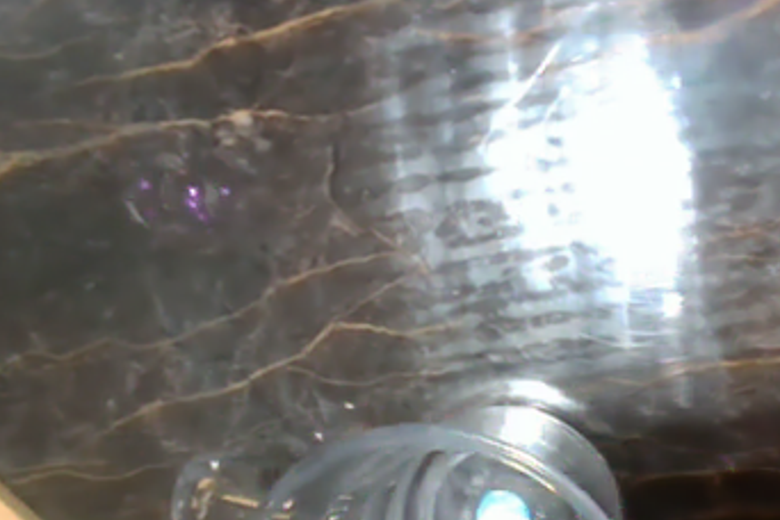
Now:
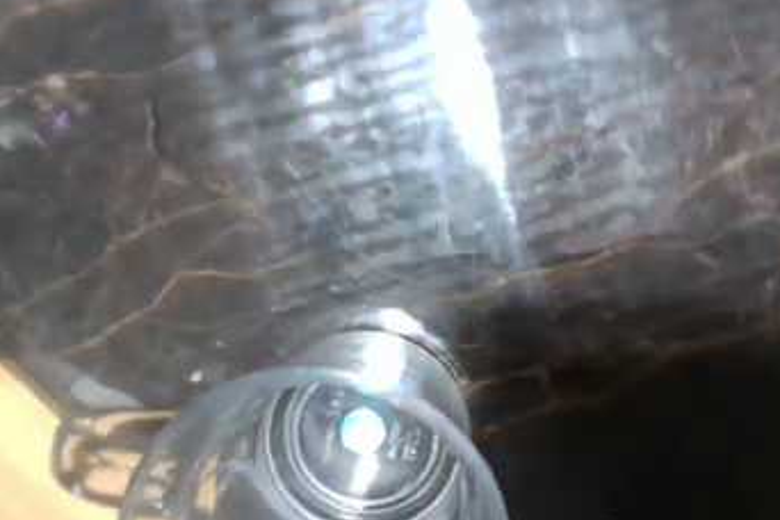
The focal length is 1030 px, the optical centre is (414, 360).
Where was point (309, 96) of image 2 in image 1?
[495, 155]
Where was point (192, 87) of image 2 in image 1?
[377, 136]
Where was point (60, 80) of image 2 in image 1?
[246, 117]
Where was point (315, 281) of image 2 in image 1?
[475, 348]
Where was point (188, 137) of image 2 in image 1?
[364, 186]
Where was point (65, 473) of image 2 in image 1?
[186, 513]
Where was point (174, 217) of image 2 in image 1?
[338, 265]
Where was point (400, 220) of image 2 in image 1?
[574, 292]
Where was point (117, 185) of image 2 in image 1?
[286, 227]
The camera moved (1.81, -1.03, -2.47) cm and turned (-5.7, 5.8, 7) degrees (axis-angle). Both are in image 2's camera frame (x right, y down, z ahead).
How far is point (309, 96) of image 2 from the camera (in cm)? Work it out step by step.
Same point in image 1: (495, 155)
Lens distortion: small
With the camera's turn undone = (495, 155) rotated by (5.7, -5.8, -7) degrees = (359, 44)
Parallax in y = 44 - 96 = -52 px
Pixels from centre = 44 - 360 = -316 px
Depth = (focal length · move down - pixels from centre · move ahead) / parallax = (1030 · (-1.03) - (-316) · (-2.47)) / (-52) = (-1060.9 - 780.52) / (-52) = -1841.42 / (-52) = 35.4 cm
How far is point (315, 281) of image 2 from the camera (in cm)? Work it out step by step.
Same point in image 1: (475, 348)
Lens distortion: small
With the camera's turn undone = (475, 348) rotated by (5.7, -5.8, -7) degrees = (363, 244)
Parallax in x = 363 - 315 = 48 px
Pixels from centre = 363 - 414 = -51 px
Depth = (focal length · move right - pixels from centre · move ahead) / parallax = (1030 · 1.81 - (-51) · (-2.47)) / 48 = (1864.3 - 125.97) / 48 = 1738.33 / 48 = 36.2 cm
